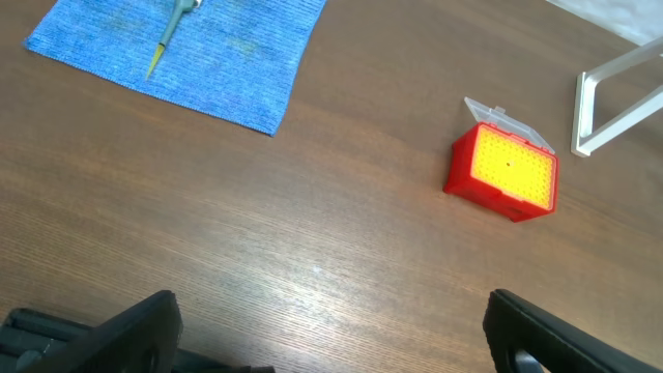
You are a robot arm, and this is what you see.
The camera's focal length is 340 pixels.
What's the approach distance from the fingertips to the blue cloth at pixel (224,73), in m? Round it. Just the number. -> 0.37
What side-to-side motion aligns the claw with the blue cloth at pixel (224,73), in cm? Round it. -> left 15
